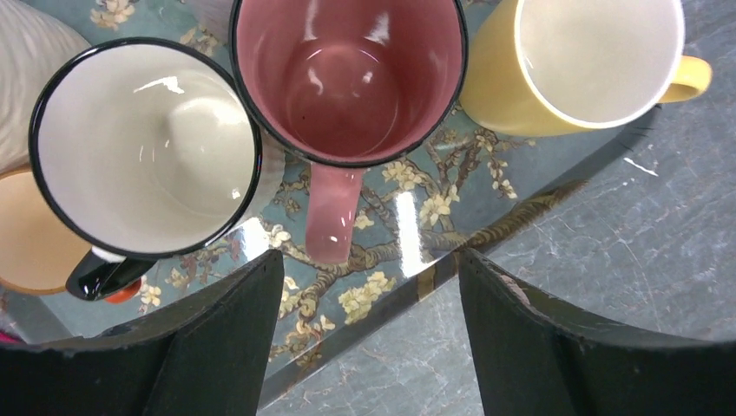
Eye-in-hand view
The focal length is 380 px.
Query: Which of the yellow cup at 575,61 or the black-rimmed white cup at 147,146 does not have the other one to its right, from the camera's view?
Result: The yellow cup
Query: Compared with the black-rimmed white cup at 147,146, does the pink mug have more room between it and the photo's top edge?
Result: No
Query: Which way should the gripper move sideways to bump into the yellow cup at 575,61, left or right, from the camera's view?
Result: Right
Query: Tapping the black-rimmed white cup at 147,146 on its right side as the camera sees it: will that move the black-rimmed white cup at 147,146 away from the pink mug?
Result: Yes
